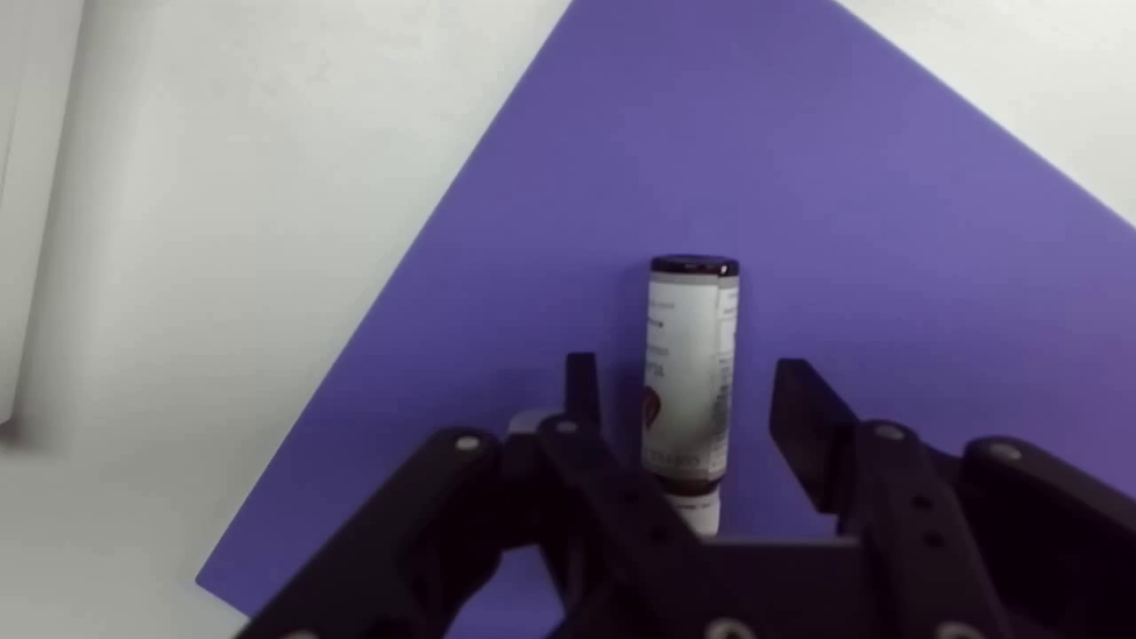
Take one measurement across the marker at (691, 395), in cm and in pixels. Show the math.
Actual size ~ 2.4 cm
Edges: (645, 393), (730, 398)
Size in pixels = sqrt((730 - 645)**2 + (398 - 393)**2) = 85 px
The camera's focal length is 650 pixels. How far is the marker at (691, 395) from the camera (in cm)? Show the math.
Distance = focal length * actual size / size in pixels = 650 * 2.4 / 85 = 18.4 cm
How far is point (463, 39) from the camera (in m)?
0.182
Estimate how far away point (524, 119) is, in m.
0.185
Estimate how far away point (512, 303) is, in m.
0.195
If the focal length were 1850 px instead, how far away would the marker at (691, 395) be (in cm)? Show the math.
Distance = focal length * actual size / size in pixels = 1850 * 2.4 / 85 = 52.2 cm
